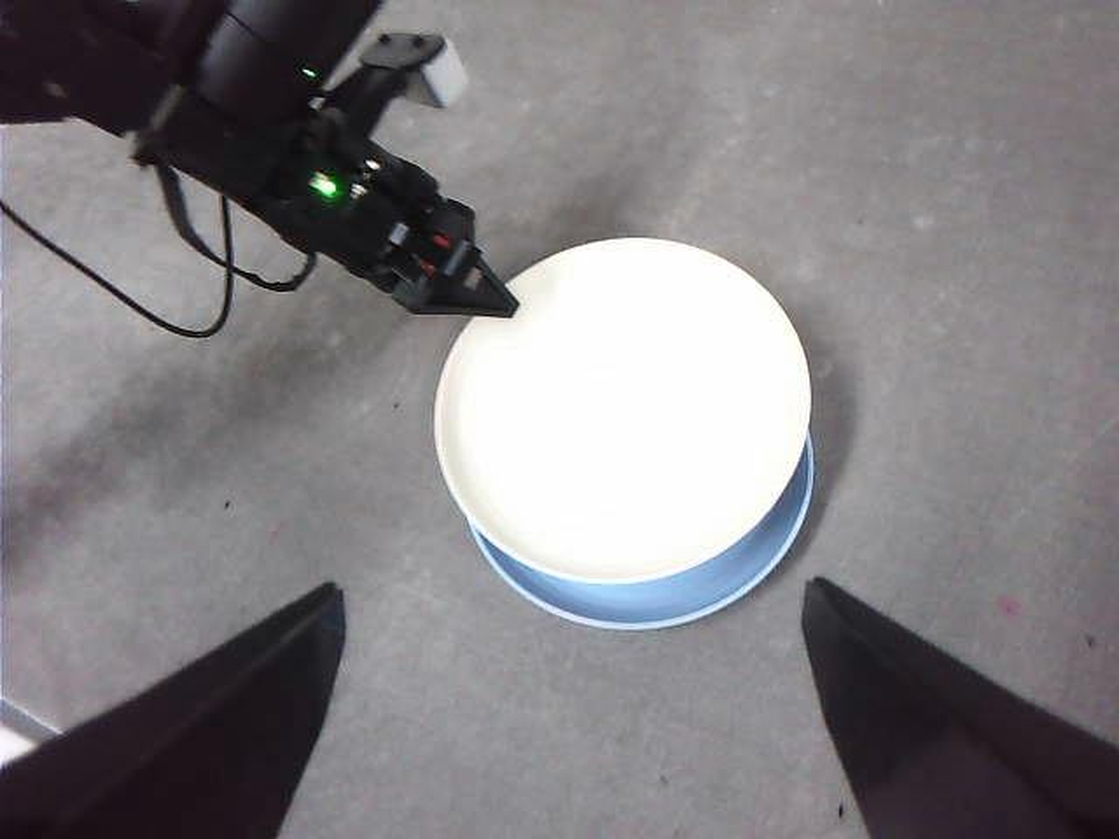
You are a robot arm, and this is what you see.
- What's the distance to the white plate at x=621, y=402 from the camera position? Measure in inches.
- 17.5 inches
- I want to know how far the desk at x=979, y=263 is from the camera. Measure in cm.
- 51.5 centimeters
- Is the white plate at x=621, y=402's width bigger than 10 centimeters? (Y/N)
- Y
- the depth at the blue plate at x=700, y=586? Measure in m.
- 0.420 meters
